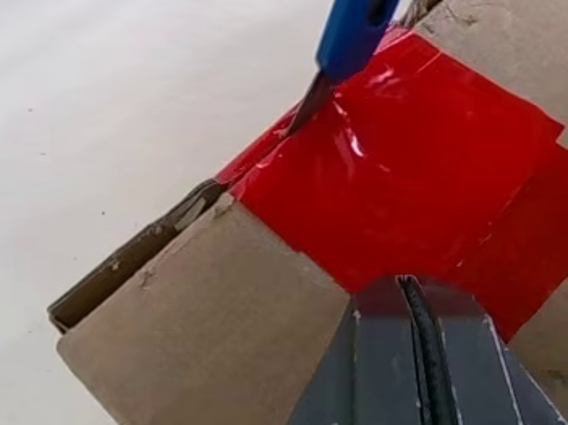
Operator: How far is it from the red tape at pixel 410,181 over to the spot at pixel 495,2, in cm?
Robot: 5.1 cm or so.
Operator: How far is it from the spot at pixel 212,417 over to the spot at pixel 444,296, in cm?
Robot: 4.0 cm or so.
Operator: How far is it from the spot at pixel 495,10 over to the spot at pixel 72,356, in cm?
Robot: 10.8 cm or so.
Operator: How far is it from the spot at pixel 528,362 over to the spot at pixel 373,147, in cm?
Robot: 4.9 cm or so.
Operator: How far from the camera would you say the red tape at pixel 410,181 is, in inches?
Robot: Close to 4.5 in.
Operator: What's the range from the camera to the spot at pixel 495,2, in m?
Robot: The depth is 0.136 m.
